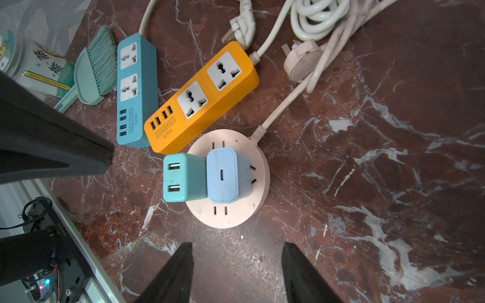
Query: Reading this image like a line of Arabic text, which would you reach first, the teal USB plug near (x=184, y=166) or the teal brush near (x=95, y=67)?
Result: The teal USB plug
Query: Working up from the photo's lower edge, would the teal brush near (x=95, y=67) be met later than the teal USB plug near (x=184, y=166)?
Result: Yes
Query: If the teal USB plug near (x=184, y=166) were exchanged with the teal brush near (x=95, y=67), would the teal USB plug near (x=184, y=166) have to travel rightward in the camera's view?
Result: No
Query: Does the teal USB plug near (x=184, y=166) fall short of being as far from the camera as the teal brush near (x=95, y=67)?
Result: Yes
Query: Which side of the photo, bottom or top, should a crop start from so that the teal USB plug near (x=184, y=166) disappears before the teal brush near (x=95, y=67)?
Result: Bottom
